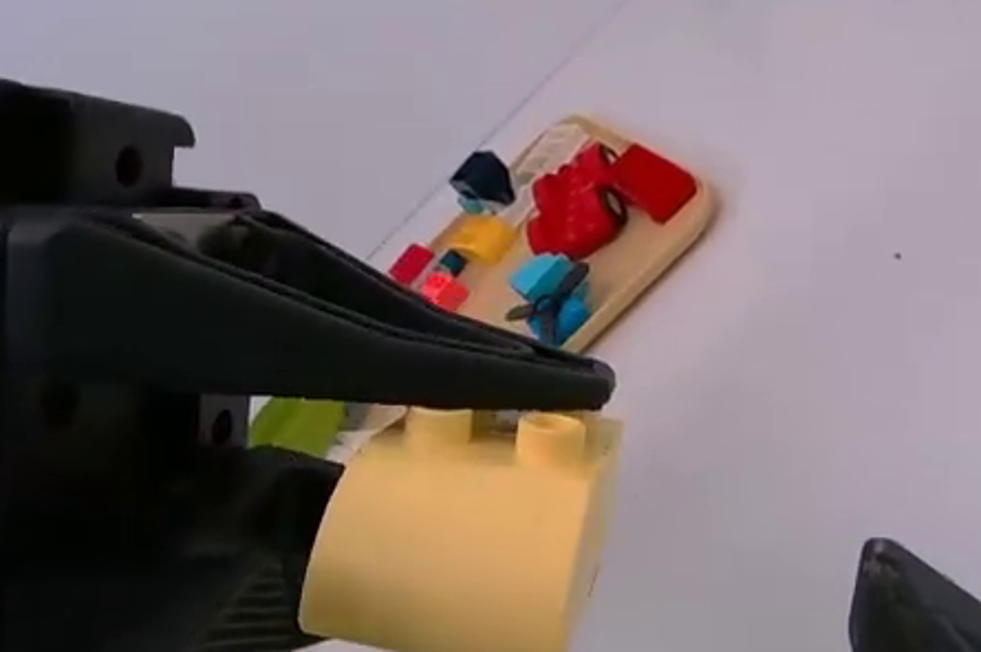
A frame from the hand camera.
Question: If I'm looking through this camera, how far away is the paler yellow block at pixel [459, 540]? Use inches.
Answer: Roughly 4.1in.

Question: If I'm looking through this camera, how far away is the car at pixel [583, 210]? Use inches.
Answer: Roughly 21.2in.

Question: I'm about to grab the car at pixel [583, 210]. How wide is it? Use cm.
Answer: Looks like 6.5cm.

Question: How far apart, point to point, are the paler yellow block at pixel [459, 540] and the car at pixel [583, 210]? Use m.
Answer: Just about 0.440m.

